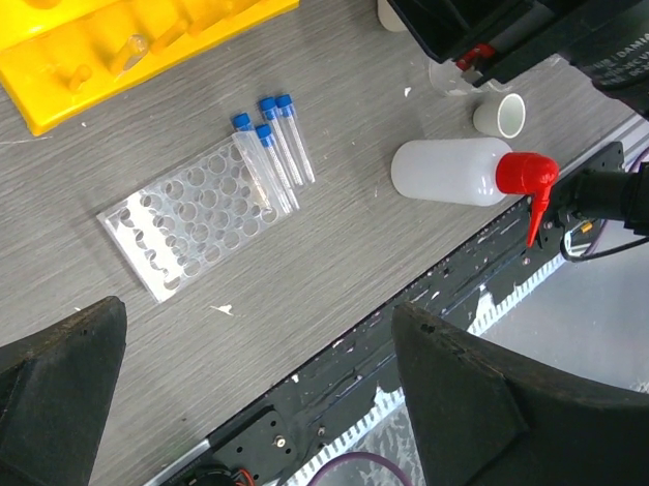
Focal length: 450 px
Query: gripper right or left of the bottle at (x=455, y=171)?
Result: left
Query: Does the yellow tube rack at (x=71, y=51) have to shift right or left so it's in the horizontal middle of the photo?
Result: right
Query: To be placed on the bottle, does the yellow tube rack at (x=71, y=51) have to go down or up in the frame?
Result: down
